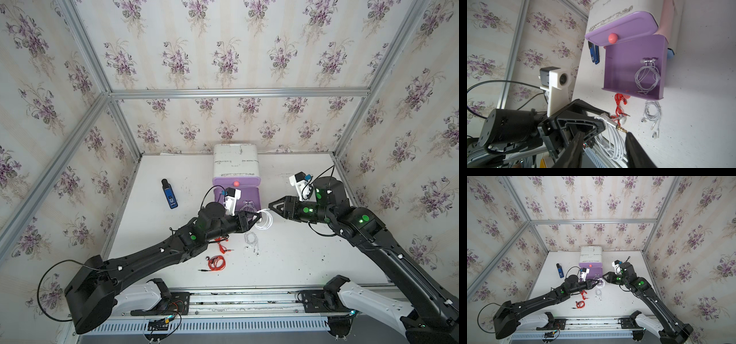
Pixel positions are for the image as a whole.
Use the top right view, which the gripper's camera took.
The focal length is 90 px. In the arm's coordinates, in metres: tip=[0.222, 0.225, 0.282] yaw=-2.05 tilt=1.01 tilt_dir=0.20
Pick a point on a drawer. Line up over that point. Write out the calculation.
Drawer: at (619, 69)
Spot straight below the gripper: (668, 119)
Error right in the image ≈ -0.117 m
Error up in the image ≈ 0.164 m
Image right, in the arm's axes = (cos(yaw), sin(yaw)) = (cos(-2.05), sin(-2.05)) = (-0.461, -0.887)
Image up, in the arm's axes = (-sin(yaw), cos(yaw)) = (0.887, -0.461)
Move = error right * image right + error up * image up = -0.117 * (-0.461, -0.887) + 0.164 * (0.887, -0.461) = (0.199, 0.028) m
Target = tip + move = (0.222, 0.225) + (0.199, 0.028) = (0.421, 0.253) m
Distance to move = sqrt(0.199^2 + 0.028^2) = 0.201 m
Already lined up (within 0.02 m)? 0.201 >= 0.02, so no
